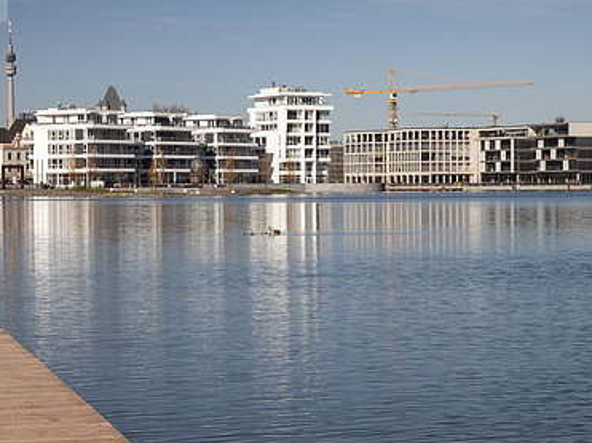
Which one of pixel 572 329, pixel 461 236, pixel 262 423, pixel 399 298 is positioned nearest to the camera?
pixel 262 423

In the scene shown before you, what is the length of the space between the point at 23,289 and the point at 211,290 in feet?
21.9

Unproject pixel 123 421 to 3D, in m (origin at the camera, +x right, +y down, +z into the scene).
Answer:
(-2.73, 3.17, 17.80)

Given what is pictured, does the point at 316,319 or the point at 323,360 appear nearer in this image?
the point at 323,360

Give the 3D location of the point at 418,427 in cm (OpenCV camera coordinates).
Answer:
(190, 321, 1764)

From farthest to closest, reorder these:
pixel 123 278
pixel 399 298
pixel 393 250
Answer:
1. pixel 393 250
2. pixel 123 278
3. pixel 399 298

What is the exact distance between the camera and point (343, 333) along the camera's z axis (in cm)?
2833

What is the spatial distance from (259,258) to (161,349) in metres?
29.9

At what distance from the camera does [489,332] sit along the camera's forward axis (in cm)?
2891

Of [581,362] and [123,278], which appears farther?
[123,278]

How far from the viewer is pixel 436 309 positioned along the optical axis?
33.8 meters

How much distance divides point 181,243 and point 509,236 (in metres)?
24.2

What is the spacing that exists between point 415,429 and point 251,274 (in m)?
28.7

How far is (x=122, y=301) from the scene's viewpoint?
1388 inches

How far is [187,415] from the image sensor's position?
1831 centimetres

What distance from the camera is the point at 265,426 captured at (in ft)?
57.9

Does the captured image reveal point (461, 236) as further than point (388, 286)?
Yes

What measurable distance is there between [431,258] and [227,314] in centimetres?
2561

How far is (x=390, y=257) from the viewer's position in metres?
57.4

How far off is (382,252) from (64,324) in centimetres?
3329

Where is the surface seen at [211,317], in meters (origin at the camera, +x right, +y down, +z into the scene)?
(-2.35, 2.68, 31.30)

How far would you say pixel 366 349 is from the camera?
84.1 ft

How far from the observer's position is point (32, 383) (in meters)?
15.9
